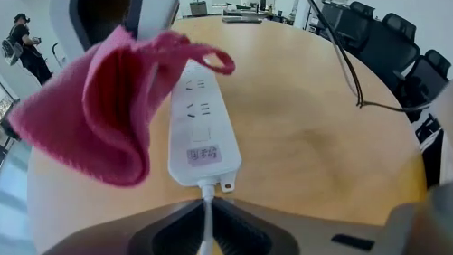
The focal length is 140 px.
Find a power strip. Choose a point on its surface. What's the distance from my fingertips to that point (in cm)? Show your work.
Where the fingertips would meet: at (218, 193), depth ≈ 11.0 cm
Power strip: at (202, 151), depth ≈ 11.1 cm
Ahead = object depth - fingertip depth = 11.1 - 11.0 = 0.1 cm
Right of the fingertips ≈ -1.3 cm
Down from the fingertips ≈ -3.6 cm
Straight-line distance = √(ahead² + right² + down²) = √(0.1² + (-1.3)² + (-3.6)²) = 3.8 cm
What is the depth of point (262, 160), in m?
0.142
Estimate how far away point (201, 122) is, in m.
0.124
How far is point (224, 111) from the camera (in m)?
0.130
